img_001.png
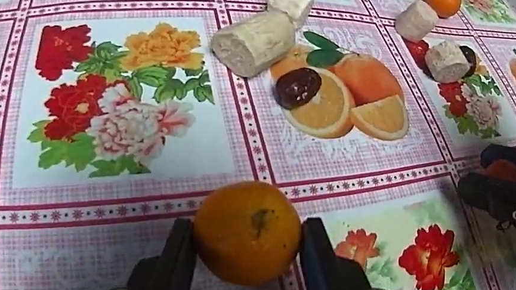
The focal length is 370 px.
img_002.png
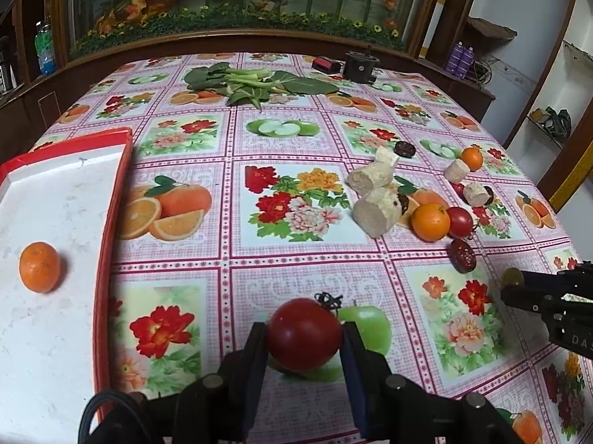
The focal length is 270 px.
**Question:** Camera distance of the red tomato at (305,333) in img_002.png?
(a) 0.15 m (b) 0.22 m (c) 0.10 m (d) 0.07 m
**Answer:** (c) 0.10 m

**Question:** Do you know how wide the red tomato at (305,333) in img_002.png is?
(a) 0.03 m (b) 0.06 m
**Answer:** (a) 0.03 m

